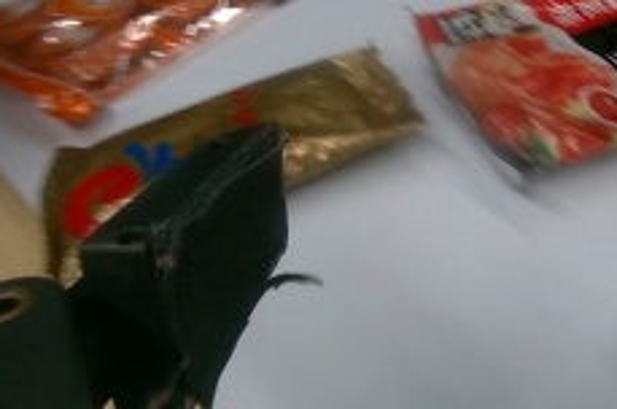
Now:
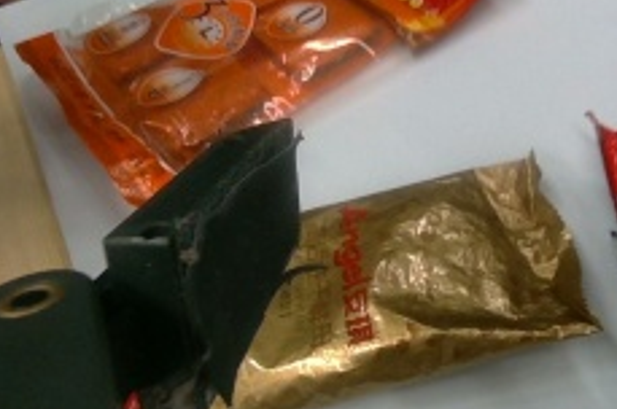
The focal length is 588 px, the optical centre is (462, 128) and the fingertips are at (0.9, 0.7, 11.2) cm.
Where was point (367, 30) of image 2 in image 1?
out of view
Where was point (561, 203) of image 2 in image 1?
[394, 67]
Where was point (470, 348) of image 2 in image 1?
[337, 146]
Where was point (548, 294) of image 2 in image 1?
[390, 117]
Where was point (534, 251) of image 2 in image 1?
[380, 101]
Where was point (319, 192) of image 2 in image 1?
[214, 87]
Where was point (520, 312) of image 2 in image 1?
[371, 126]
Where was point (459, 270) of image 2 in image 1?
[326, 110]
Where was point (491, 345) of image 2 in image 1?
[351, 142]
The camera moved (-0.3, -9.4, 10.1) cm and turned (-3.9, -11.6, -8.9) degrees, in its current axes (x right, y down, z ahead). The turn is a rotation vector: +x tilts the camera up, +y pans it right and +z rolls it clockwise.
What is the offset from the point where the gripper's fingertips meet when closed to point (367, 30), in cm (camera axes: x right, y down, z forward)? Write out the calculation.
In image 1: out of view, so can't triangulate
Depth by eye ~ 34.7 cm
Right of the camera = (x - centre x) * depth / focal length = (367 - 462) * 34.7 / 588 = -5.6 cm
Down from the camera = (y - centre y) * depth / focal length = (30 - 128) * 34.7 / 588 = -5.8 cm
Offset = (right, down, depth) - fingertips = (-5.6, -5.8, 34.7) - (0.9, 0.7, 11.2) = (-6.5, -6.5, 23.5) cm
Would closing now pinch that exact spot? no
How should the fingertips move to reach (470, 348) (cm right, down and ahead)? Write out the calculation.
In image 1: (337, 146)
Lens distortion: small
Without the rotation = (337, 146) rotated by (3.9, 11.6, 8.9) degrees = (459, 96)
Parallax in y = 96 - 348 = -252 px
Pixels from centre = 96 - 128 = -32 px
Depth = (focal length * move down - pixels from centre * move ahead) / parallax = (588 * (-9.4) - (-32) * 10.1) / (-252) = (-5527.2 - (-323.2)) / (-252) = -5204 / (-252) = 20.7 cm
Right of the camera = (x - centre x) * depth / focal length = (470 - 462) * 20.7 / 588 = 0.3 cm
Down from the camera = (y - centre y) * depth / focal length = (348 - 128) * 20.7 / 588 = 7.7 cm
Offset = (right, down, depth) - fingertips = (0.3, 7.7, 20.7) - (0.9, 0.7, 11.2) = (-0.6, 7.0, 9.5) cm
Would closing now pinch that exact spot? no
